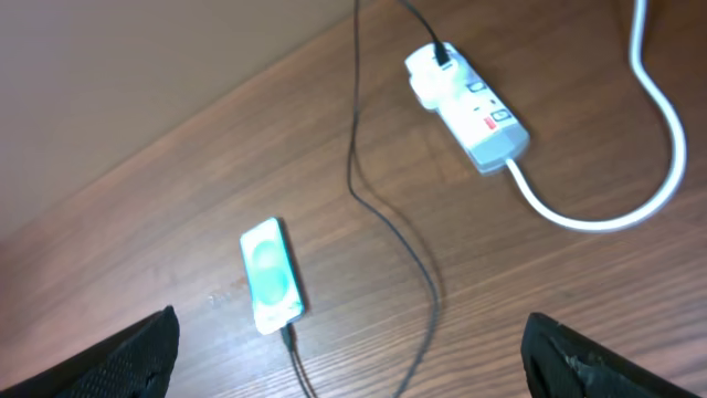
[request] Teleop check — nudging the hand 14 centimeters forward, would it still be short of the phone? (Y/N)
[reply] Y
[request] How far laterally do the gripper fingers have to travel to be aligned with the phone, in centimetres? A rough figure will do.
[reply] The side-to-side move that centers the gripper on the phone is 9 centimeters to the left.
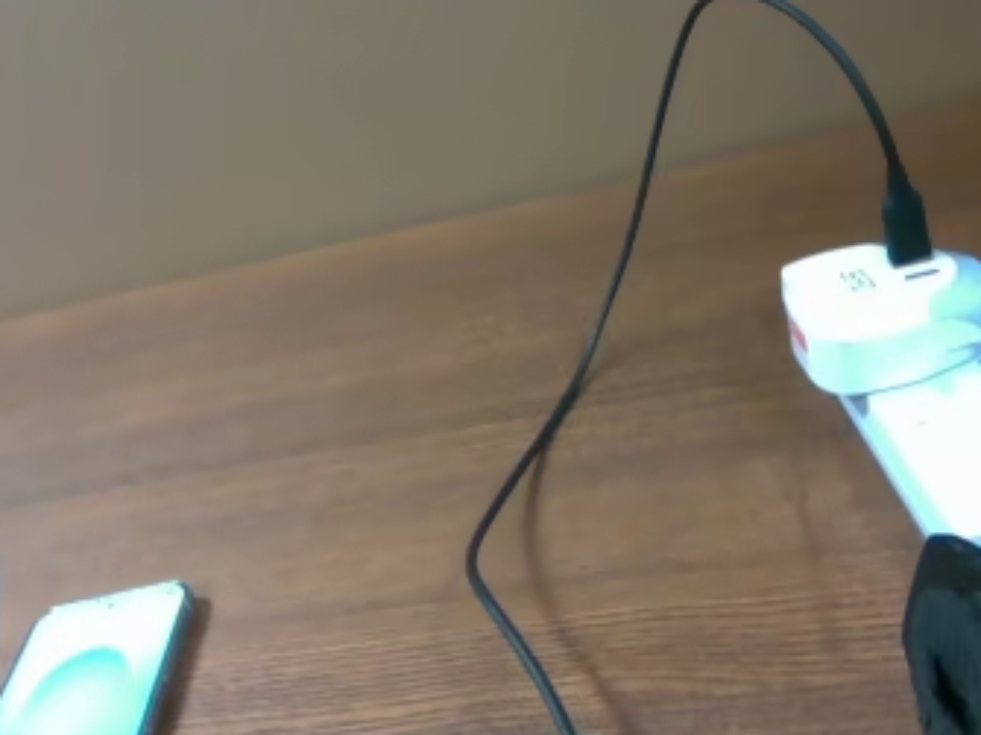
[request] Teleop check — nudging the hand 9 centimeters forward, would it still be short of the phone? (Y/N)
[reply] Y
[request] How far laterally do the gripper fingers have to travel to be aligned with the phone, in centimetres? A rough figure will do.
[reply] The side-to-side move that centers the gripper on the phone is 13 centimeters to the left.
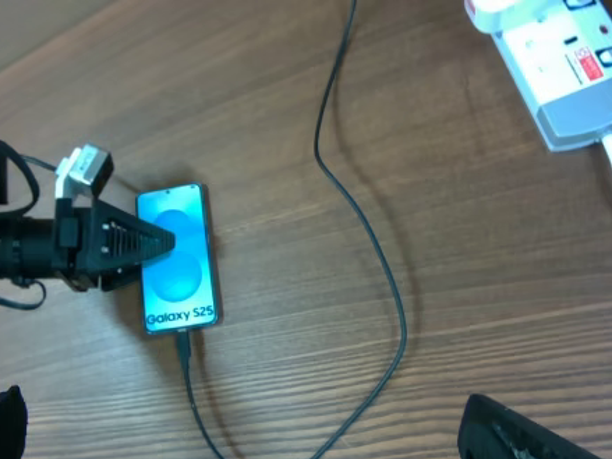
[request] Teleop check — nudging the hand 14 centimeters forward, would it still be short of the phone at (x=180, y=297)? (Y/N)
[reply] Y
[request] How far laterally do the gripper fingers have to travel to be aligned with the phone, in centimetres? A rough figure will do.
[reply] The side-to-side move that centers the gripper on the phone is 6 centimeters to the left.
